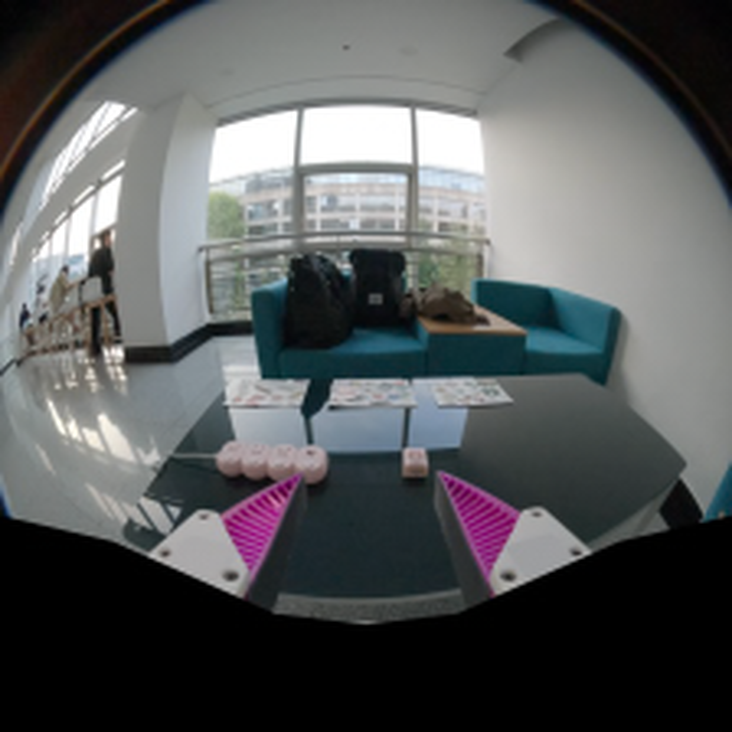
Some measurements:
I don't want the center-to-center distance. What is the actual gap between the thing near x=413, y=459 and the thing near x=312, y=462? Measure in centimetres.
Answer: 11.9
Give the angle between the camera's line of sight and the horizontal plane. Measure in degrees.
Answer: 23
